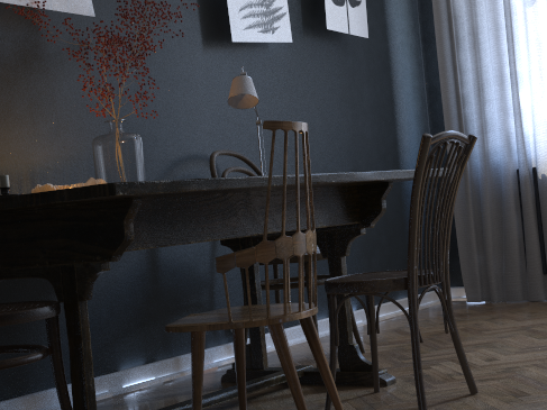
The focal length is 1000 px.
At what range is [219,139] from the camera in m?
4.43

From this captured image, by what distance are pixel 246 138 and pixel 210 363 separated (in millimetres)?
1052

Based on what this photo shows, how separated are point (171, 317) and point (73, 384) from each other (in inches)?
61.2

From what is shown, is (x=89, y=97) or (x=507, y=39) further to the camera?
(x=507, y=39)

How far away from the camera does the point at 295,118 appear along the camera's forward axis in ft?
16.1

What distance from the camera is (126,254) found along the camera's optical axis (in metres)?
3.92

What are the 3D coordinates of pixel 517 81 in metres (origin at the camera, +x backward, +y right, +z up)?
(-5.49, 1.35, 0.69)

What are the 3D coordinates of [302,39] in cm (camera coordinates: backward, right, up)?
(-502, 15, 83)

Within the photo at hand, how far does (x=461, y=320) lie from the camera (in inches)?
196

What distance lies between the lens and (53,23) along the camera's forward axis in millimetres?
3718

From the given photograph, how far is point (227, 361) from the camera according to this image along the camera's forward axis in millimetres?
4295

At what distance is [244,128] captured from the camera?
180 inches

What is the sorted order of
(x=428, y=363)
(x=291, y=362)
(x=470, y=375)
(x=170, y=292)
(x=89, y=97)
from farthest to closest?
(x=170, y=292), (x=428, y=363), (x=89, y=97), (x=470, y=375), (x=291, y=362)

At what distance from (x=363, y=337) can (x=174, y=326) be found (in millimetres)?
2391

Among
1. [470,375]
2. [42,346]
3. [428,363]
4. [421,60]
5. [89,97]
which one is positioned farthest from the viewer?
[421,60]

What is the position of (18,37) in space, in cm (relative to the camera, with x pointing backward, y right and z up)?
(-358, -91, 60)

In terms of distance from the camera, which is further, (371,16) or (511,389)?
(371,16)

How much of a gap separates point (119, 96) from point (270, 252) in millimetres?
1450

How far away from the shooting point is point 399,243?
563 cm

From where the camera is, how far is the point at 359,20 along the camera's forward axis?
17.3 feet

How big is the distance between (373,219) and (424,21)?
115 inches

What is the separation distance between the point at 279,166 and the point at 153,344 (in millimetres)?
1185

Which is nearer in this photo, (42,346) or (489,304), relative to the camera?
(42,346)
